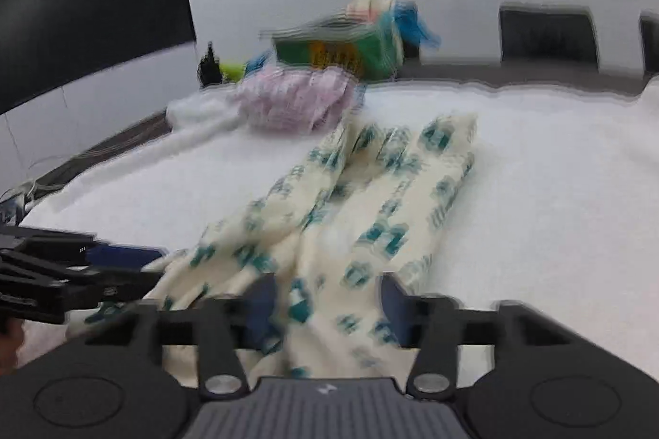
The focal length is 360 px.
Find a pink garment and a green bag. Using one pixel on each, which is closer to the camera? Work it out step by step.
Pink garment: pixel (294, 99), depth ≈ 45.8 cm
Green bag: pixel (359, 47), depth ≈ 68.1 cm
Comparison: 45.8 < 68.1
Closer to the camera: pink garment
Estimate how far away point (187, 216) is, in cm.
32.4
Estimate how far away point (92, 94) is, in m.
1.752
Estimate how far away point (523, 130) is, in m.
0.383
